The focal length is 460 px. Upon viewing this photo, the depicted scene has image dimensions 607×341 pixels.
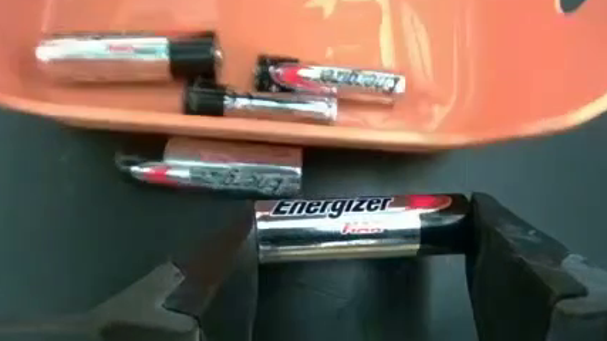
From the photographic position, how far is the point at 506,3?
0.138m

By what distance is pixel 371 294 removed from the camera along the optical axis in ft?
0.426

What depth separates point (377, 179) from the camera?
13.9 centimetres

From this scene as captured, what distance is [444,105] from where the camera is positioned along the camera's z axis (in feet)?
0.466

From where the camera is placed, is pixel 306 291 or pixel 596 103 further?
pixel 306 291

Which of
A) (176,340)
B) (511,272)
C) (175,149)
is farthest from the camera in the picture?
(175,149)

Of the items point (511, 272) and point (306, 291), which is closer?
point (511, 272)

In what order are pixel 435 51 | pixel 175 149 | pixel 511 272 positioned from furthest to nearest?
pixel 435 51 → pixel 175 149 → pixel 511 272

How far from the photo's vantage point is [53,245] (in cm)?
13.2

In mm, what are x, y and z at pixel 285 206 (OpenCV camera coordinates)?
(-4, 8, 109)

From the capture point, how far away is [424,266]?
0.132m

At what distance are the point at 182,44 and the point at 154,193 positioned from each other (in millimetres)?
44

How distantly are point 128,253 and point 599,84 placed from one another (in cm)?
12.4

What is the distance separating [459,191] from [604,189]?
0.048 m

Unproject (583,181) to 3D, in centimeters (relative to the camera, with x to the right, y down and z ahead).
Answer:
(8.8, 0.3, 14.7)

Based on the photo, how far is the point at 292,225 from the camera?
0.346 ft

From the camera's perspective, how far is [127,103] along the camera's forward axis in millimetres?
129

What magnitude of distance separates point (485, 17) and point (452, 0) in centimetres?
1.3

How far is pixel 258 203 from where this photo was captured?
0.361ft

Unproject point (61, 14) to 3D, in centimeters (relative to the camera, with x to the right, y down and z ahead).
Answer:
(-7.4, -4.8, 13.7)

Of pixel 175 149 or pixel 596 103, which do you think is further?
pixel 175 149

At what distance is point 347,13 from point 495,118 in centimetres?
5.6
